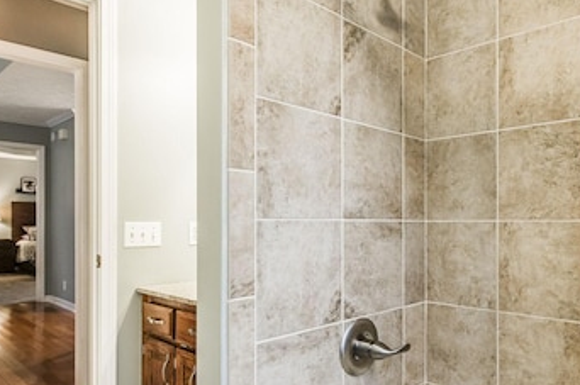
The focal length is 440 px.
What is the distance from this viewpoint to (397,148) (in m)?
1.51

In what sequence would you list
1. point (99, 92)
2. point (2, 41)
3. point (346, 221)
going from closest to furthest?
point (346, 221), point (99, 92), point (2, 41)

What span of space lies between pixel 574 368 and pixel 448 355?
0.44m

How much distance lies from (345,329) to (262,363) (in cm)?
29

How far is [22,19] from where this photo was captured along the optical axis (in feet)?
10.3

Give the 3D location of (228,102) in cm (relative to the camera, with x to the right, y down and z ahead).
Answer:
(-13, -21, 112)

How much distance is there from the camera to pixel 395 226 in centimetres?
148

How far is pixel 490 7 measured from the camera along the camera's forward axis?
1412 mm

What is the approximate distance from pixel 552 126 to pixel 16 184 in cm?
1024

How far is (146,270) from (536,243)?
189cm

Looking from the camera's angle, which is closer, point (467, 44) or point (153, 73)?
point (467, 44)

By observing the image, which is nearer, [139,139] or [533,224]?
[533,224]

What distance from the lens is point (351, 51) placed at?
4.58ft

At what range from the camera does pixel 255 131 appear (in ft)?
3.80

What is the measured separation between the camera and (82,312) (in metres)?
3.03

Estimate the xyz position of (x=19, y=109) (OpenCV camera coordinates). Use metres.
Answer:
(-3.07, -0.95, 6.17)

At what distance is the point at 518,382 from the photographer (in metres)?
1.26

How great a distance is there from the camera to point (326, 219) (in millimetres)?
1294

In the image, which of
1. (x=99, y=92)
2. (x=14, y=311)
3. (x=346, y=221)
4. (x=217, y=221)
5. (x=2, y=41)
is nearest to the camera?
(x=217, y=221)

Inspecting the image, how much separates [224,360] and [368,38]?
1.05 meters

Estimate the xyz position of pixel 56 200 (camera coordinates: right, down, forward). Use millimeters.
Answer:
(-2956, 152, 6698)

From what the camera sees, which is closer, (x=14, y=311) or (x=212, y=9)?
(x=212, y=9)

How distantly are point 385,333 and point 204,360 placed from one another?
0.61m
